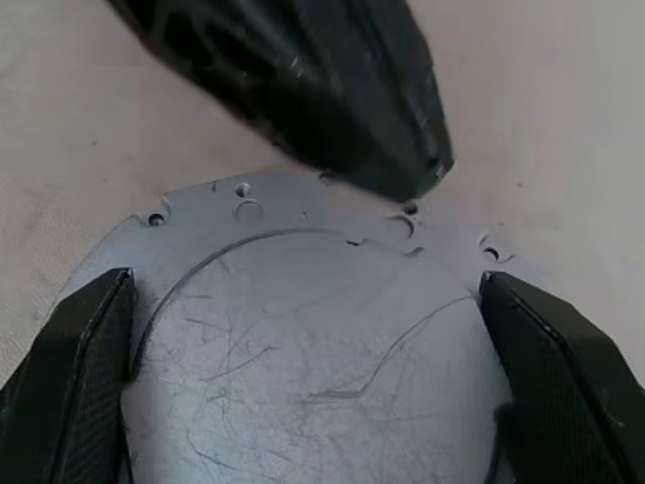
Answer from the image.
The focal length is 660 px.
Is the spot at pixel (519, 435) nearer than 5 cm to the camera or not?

Nope.

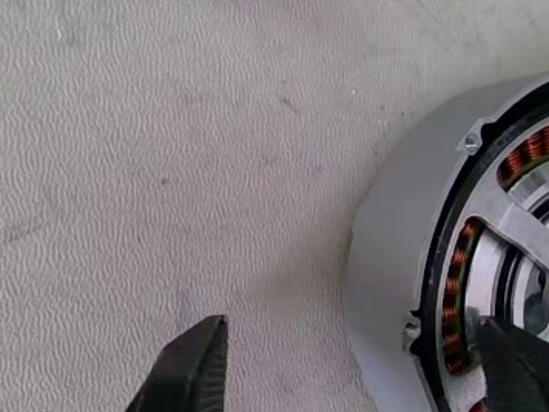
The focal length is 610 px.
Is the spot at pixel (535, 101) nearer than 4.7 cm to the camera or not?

Nope.

